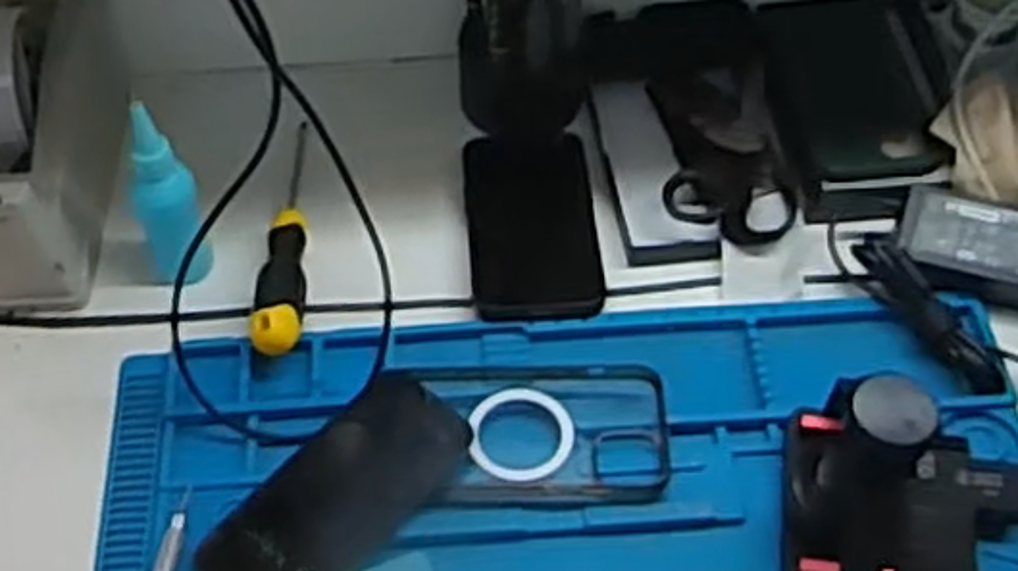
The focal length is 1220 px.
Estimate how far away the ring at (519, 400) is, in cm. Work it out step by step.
Edge pixels: (470, 431), (576, 431)
True size across the view ≈ 5.5 cm
Apparent size = 576 - 470 = 106 px
Depth = focal length × true size / apparent size = 1220 × 5.5 / 106 = 63.3 cm
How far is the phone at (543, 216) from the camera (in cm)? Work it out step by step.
Edge pixels: (533, 141), (533, 321)
True size across the view ≈ 10.6 cm
Apparent size = 321 - 141 = 180 px
Depth = focal length × true size / apparent size = 1220 × 10.6 / 180 = 71.8 cm
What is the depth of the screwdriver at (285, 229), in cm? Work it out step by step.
Edge pixels: (308, 125), (266, 362)
True size across the view ≈ 14.3 cm
Apparent size = √((308 - 266)² + (362 - 125)²) = 241 px
Depth = focal length × true size / apparent size = 1220 × 14.3 / 241 = 72.4 cm
